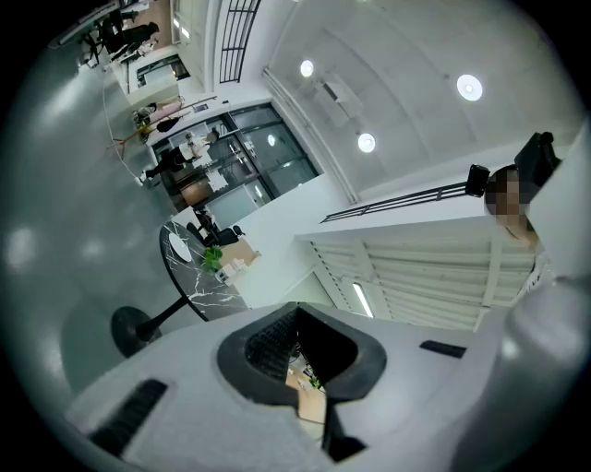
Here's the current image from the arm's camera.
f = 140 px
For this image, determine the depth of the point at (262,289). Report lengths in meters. about 3.627 meters
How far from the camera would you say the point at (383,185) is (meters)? about 3.544 meters
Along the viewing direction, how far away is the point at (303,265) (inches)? about 162.6 inches
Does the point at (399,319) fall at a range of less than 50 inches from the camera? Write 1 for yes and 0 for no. 0
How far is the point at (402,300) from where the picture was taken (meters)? about 2.240 meters
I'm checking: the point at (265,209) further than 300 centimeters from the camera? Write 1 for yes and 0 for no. 1
